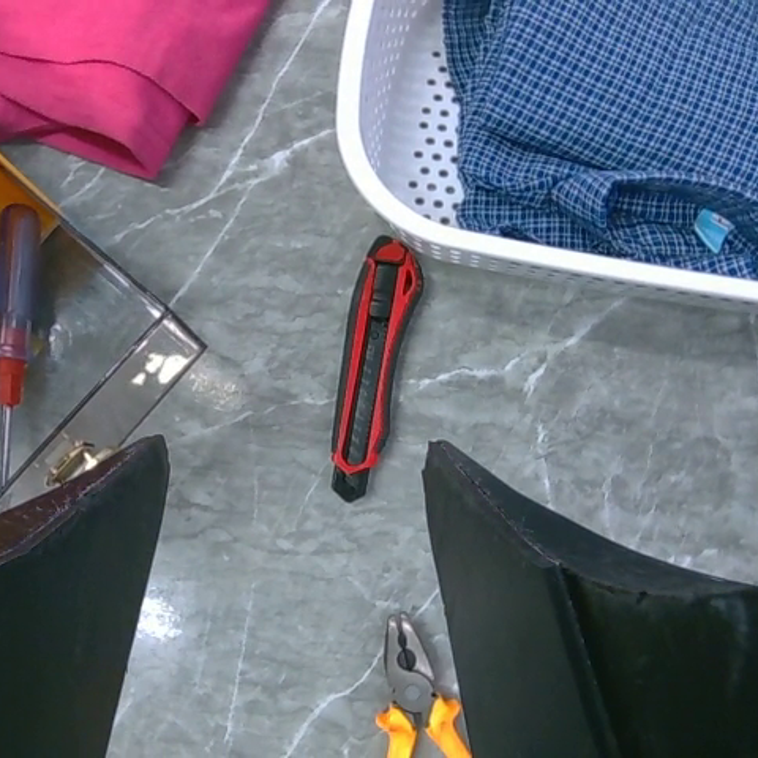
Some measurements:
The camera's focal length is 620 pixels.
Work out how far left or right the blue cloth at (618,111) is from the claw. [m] right by 0.176
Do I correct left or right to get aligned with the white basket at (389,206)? right
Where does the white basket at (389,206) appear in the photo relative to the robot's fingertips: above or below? above
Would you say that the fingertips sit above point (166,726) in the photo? yes
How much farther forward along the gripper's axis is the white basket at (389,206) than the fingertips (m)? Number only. 0.180
